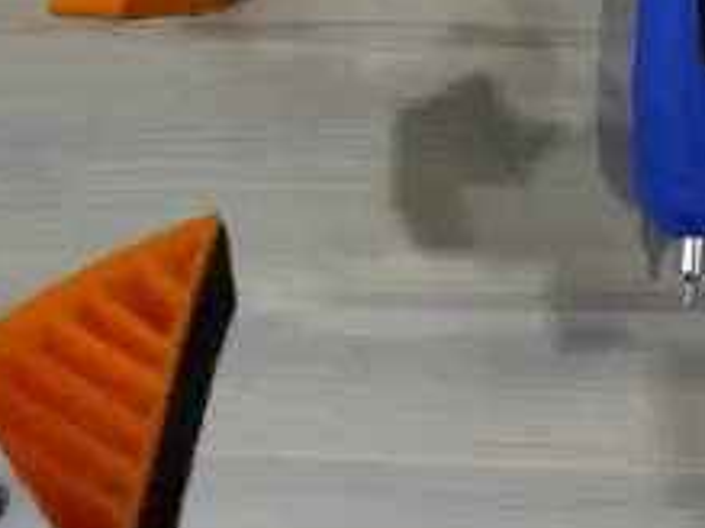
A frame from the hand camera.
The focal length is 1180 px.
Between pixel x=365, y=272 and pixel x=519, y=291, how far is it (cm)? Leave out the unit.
5.3
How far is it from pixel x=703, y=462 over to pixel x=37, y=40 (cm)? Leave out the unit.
26.7
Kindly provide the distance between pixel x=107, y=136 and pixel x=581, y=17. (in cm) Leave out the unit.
16.4
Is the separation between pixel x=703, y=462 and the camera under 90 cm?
Yes.
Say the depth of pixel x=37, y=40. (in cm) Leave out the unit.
40.3
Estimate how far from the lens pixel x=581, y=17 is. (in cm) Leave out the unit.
37.1
